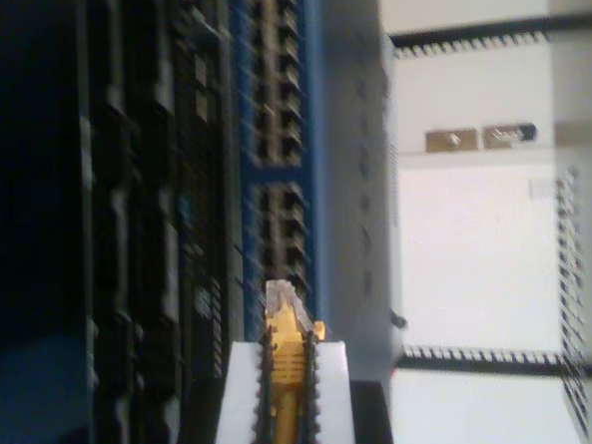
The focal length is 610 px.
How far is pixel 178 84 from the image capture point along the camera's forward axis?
0.330m

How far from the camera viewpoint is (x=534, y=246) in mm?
2482

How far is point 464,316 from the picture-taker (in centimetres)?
229.1

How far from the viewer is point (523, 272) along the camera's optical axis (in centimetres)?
240.4

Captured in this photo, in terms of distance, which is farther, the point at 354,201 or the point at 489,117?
the point at 489,117

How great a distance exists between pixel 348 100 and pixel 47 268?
254mm

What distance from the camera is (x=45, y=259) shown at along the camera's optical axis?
451 millimetres

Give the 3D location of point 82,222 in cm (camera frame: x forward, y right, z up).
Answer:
(34.6, -12.1, -0.1)

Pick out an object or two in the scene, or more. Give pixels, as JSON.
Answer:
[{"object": "thin yellow-orange network cable", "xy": [287, 387]}]

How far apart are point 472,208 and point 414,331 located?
5.883 ft

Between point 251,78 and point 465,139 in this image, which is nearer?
point 251,78

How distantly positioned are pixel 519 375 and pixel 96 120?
0.856m

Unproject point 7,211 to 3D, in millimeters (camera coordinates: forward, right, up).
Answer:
(421, -198, 8)

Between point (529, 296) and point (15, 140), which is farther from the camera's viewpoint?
point (529, 296)

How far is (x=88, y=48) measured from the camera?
0.341m

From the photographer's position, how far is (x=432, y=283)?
241.2 cm

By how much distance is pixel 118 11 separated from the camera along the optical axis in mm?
338

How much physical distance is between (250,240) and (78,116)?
0.409ft
